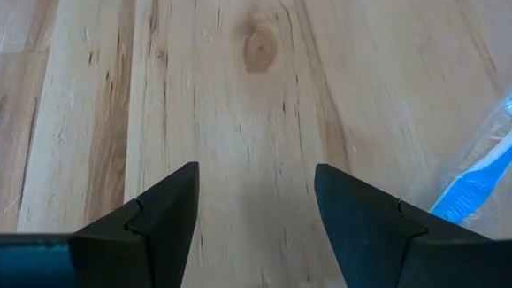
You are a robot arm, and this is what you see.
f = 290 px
Right or left: which way to slide the gripper toward the blue-bristled toothbrush located at (463, 198)? -> right
